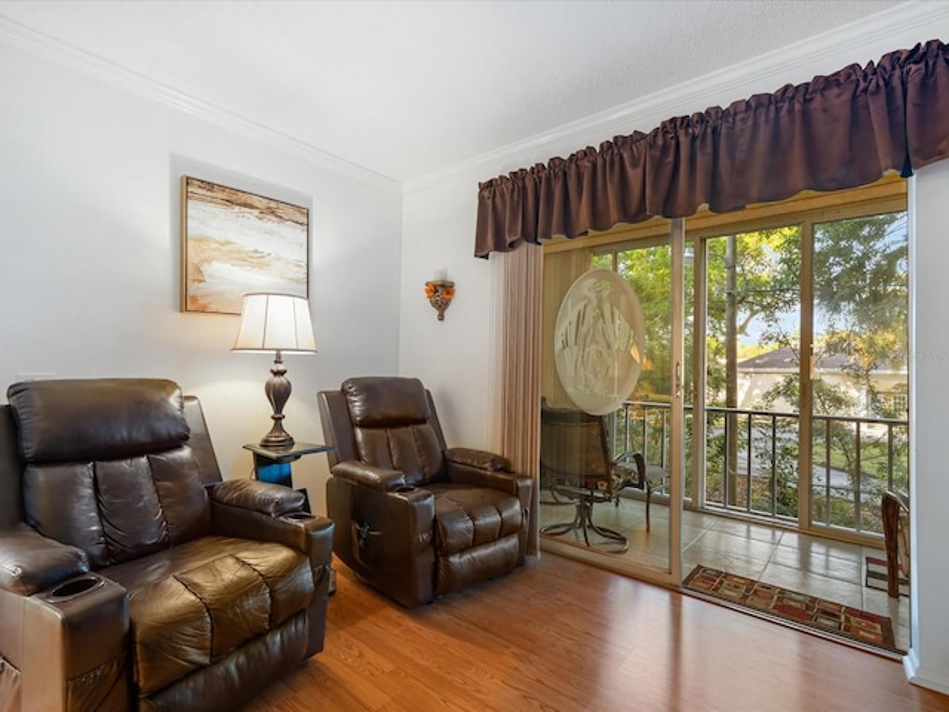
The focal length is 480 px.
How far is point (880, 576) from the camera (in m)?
2.803
